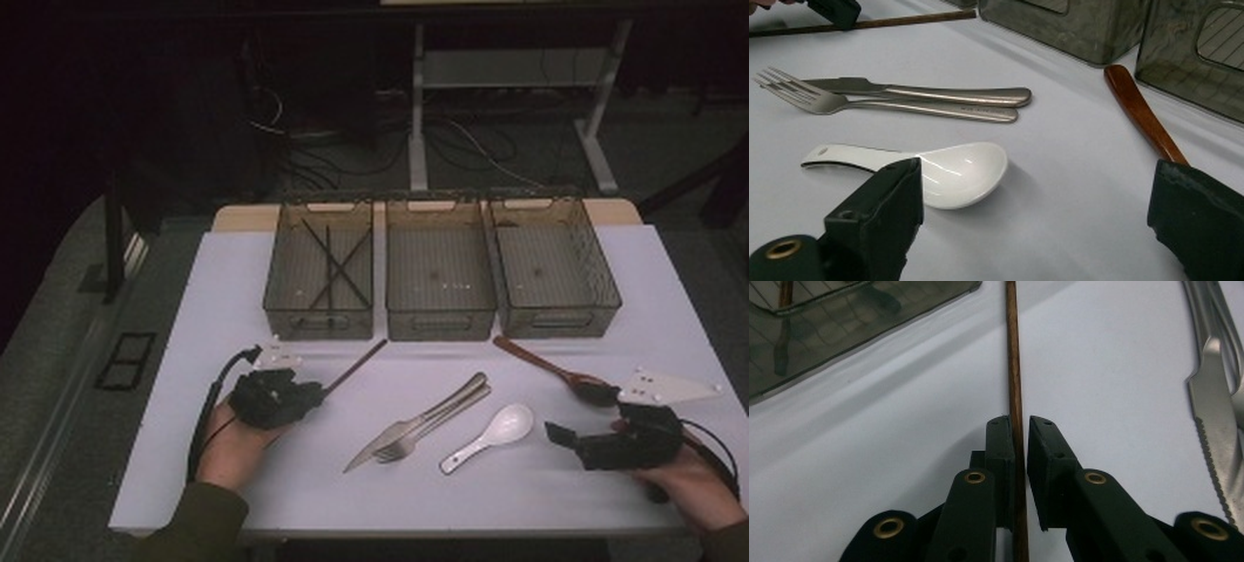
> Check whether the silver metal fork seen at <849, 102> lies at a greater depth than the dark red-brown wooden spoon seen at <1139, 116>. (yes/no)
yes
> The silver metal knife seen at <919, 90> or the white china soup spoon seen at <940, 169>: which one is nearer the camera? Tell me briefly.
The white china soup spoon, by the look of it.
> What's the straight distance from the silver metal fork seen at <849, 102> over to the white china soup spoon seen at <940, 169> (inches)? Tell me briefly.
It comes to 4.6 in.
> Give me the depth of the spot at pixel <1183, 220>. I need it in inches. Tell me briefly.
I'd estimate 3.1 in.
